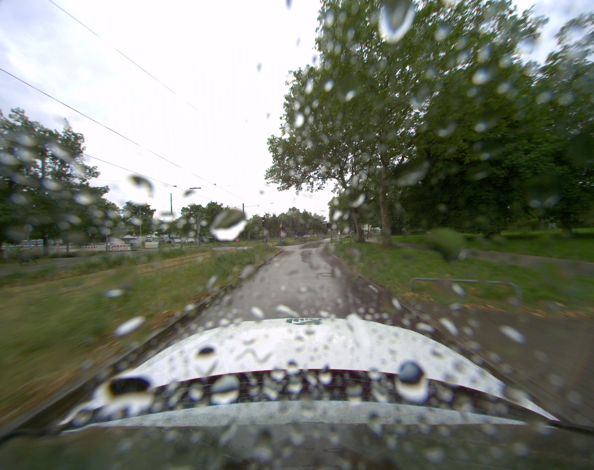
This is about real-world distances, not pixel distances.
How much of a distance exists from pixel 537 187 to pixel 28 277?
30351mm

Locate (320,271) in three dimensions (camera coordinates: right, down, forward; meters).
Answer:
(0.81, 1.61, 9.49)

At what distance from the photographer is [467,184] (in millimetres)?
17581

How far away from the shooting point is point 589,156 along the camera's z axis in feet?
50.1

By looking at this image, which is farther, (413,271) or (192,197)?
(192,197)

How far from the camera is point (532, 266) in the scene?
292 inches

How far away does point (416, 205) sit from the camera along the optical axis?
825 inches

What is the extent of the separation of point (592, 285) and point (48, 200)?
1139 inches

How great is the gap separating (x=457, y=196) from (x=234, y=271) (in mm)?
18650

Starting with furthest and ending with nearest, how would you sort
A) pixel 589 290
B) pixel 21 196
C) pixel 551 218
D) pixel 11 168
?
1. pixel 21 196
2. pixel 551 218
3. pixel 11 168
4. pixel 589 290

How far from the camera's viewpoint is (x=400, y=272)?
7.79m

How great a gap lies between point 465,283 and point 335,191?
702 inches

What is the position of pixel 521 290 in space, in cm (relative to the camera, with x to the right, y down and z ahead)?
(473, 121, 477)

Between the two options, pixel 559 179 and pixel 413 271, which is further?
pixel 559 179

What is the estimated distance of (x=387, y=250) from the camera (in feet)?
45.7

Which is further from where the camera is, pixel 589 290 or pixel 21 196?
pixel 21 196

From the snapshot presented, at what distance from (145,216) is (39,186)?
72.2 feet

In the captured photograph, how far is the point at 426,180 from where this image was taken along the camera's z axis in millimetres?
25009

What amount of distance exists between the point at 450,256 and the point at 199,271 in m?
10.4

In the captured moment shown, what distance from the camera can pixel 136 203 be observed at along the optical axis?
3998cm

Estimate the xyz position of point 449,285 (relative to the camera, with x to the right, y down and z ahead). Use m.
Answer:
(3.70, 1.26, 5.53)

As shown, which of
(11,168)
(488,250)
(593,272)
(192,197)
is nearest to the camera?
(593,272)

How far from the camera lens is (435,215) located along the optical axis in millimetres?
21659
